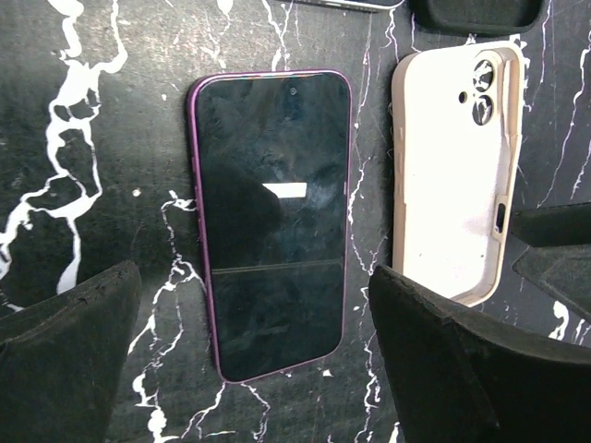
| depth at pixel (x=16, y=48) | 0.124 metres |
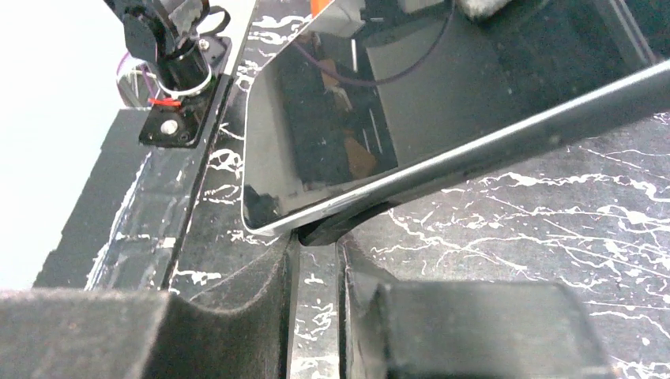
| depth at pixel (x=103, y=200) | 0.357 metres |
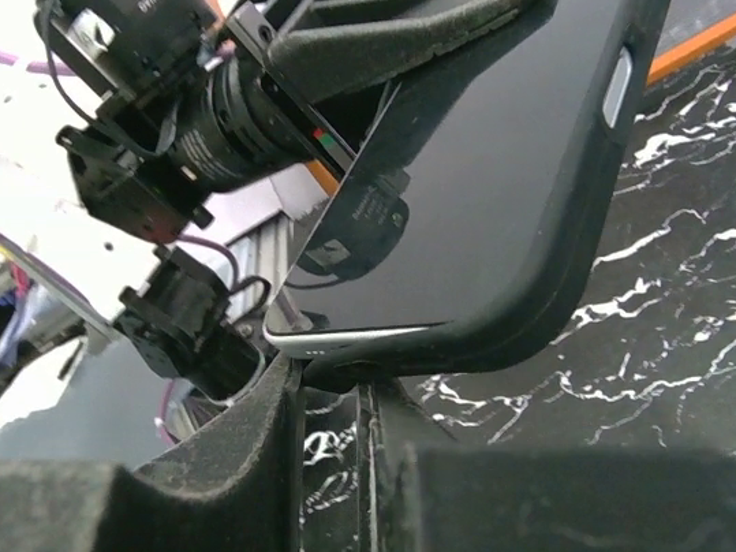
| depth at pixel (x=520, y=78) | 0.118 metres |
